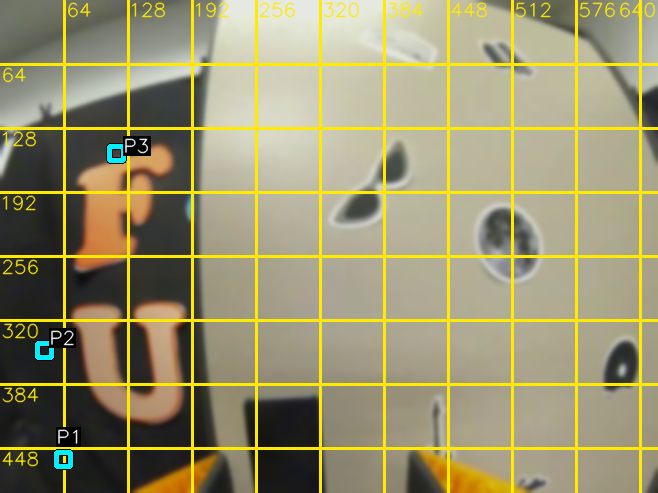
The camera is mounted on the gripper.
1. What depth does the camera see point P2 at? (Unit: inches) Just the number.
27.0
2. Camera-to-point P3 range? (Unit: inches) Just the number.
32.1
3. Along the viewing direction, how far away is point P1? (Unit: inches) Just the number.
23.6
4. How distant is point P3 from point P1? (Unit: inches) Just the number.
34.6
